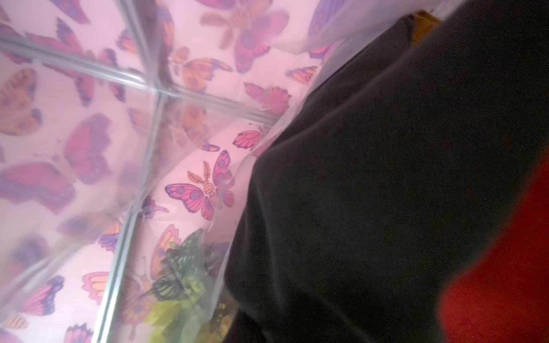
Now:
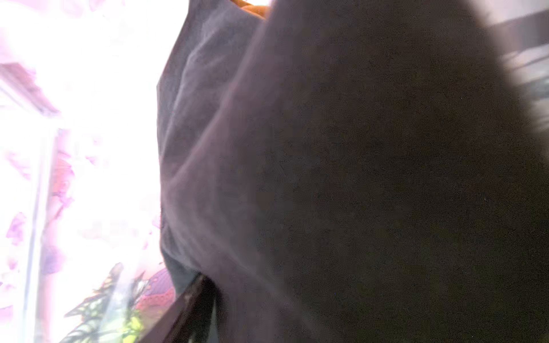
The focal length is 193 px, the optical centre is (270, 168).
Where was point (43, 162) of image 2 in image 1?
[154, 124]
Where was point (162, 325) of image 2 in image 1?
moved
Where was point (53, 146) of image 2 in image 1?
[162, 112]
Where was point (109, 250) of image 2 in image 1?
[185, 212]
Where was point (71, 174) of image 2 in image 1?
[170, 139]
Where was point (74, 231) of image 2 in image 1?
[164, 188]
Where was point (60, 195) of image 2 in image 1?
[159, 154]
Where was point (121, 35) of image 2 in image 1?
[253, 28]
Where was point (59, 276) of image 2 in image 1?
[148, 222]
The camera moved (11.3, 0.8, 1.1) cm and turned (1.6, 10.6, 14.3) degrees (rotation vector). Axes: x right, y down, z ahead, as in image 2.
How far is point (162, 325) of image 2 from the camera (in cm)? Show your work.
In image 1: it moved, so can't triangulate
Depth ≈ 6.1 cm
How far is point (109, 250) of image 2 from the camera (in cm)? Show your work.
In image 1: (185, 212)
Lens distortion: small
Without the rotation = (185, 212) rotated by (-1.6, -10.6, -14.3) degrees = (154, 249)
Parallax in x = 154 − 109 = 45 px
Pixels from centre = 154 − 270 = -116 px
Depth = (focal length × move right − pixels from centre × move ahead) ÷ parallax = (193 × 11.3 − (-116) × 1.1) ÷ 45 = (2180.9 − (-127.6)) ÷ 45 = 2308.5 ÷ 45 = 51.3 cm
